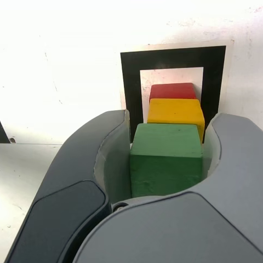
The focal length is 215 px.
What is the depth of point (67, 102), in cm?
24.8
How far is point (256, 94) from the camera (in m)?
0.21
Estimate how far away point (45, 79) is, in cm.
23.7
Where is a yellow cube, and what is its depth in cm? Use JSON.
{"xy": [175, 112], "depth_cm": 15.9}
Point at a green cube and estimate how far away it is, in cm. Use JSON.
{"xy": [166, 156], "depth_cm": 11.3}
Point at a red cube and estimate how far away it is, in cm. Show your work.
Location: (172, 91)
Edge pixels: (150, 91), (195, 91)
Size in the image = 195 - 150 = 45 px
Actual size ≈ 4.2 cm
Distance = focal length × actual size / size in the image = 215 × 4.2 / 45 = 20.1 cm
